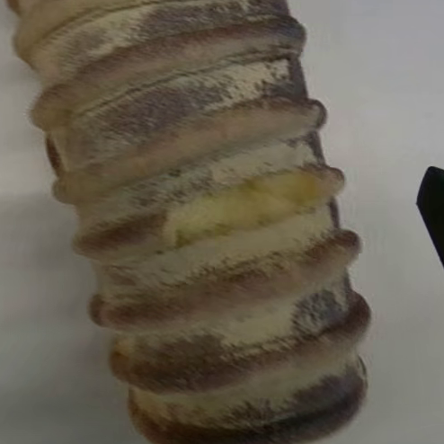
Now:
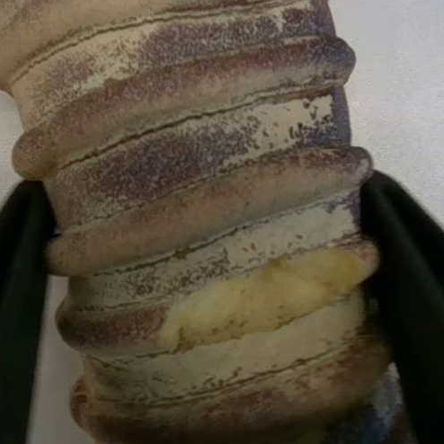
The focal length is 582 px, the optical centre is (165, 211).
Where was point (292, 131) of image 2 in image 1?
[257, 86]
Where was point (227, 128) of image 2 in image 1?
[208, 83]
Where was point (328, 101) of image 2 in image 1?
[285, 63]
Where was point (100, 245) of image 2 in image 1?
[108, 172]
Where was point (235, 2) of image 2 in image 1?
out of view
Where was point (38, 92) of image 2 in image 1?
[59, 57]
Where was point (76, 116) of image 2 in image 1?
[92, 73]
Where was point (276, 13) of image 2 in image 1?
out of view
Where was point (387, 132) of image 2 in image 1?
[339, 103]
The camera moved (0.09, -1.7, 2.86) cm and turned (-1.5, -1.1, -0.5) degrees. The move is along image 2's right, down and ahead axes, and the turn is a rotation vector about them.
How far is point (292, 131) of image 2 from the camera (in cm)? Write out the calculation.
Same point in image 1: (257, 86)
Lens distortion: small
Without the rotation = (257, 86) rotated by (1.5, 1.1, 0.5) degrees = (270, 70)
Parallax in y = 70 - 131 = -61 px
Pixels from centre = 70 - 211 = -141 px
Depth = (focal length * move down - pixels from centre * move ahead) / parallax = (582 * (-1.7) - (-141) * 2.86) / (-61) = (-989.4 - (-403.26)) / (-61) = -586.14 / (-61) = 9.6 cm
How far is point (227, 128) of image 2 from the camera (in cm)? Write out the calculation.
Same point in image 1: (208, 83)
Lens distortion: small
Without the rotation = (208, 83) rotated by (1.5, 1.1, 0.5) degrees = (221, 67)
Parallax in y = 67 - 128 = -61 px
Pixels from centre = 67 - 211 = -144 px
Depth = (focal length * move down - pixels from centre * move ahead) / parallax = (582 * (-1.7) - (-144) * 2.86) / (-61) = (-989.4 - (-411.84)) / (-61) = -577.56 / (-61) = 9.5 cm
